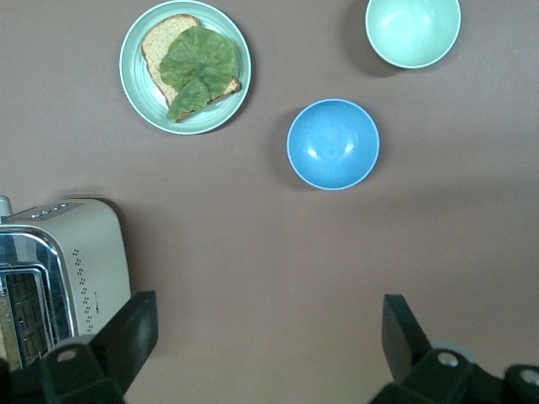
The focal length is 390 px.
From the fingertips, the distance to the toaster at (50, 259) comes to 41cm.
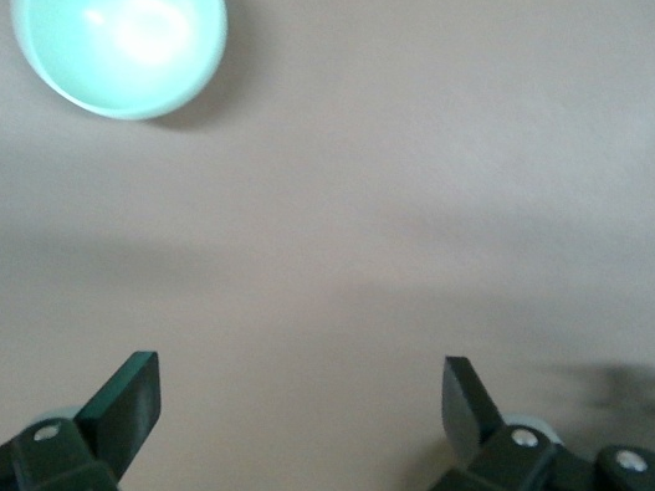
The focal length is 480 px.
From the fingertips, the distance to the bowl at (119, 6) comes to 33cm.
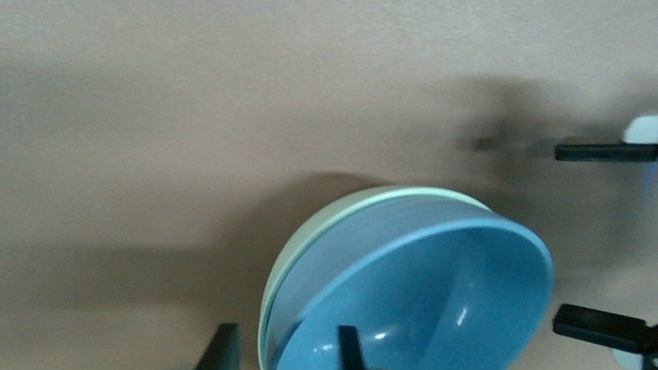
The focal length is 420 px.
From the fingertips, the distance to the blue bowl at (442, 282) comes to 10cm.
